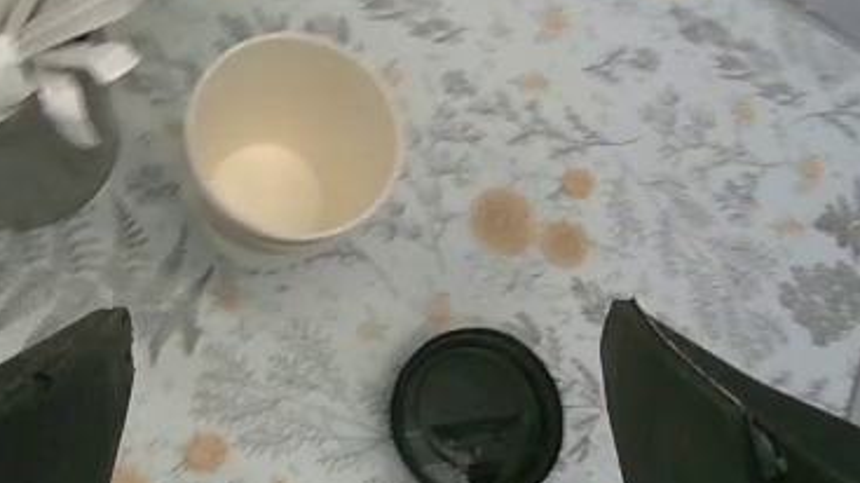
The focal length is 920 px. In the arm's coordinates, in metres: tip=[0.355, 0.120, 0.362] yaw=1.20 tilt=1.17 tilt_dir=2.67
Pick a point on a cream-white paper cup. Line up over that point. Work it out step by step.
Cream-white paper cup: pixel (291, 141)
Where the gripper would land: (229, 433)
Gap right in the image ≈ 0.018 m
Gap up in the image ≈ 0.131 m
Image right, in the arm's axes = (cos(yaw), sin(yaw)) = (cos(1.20), sin(1.20)) = (0.362, 0.932)
Image up, in the arm's axes = (-sin(yaw), cos(yaw)) = (-0.932, 0.362)
Move = gap right × image right + gap up × image up = 0.018 × (0.362, 0.932) + 0.131 × (-0.932, 0.362) = (-0.116, 0.064) m
Target = tip + move = (0.355, 0.120) + (-0.116, 0.064) = (0.239, 0.184) m
Length of the move = √((-0.116)² + 0.064²) = 0.132 m
Lined up already (within 0.02 m)? 0.132 ≥ 0.02, so no
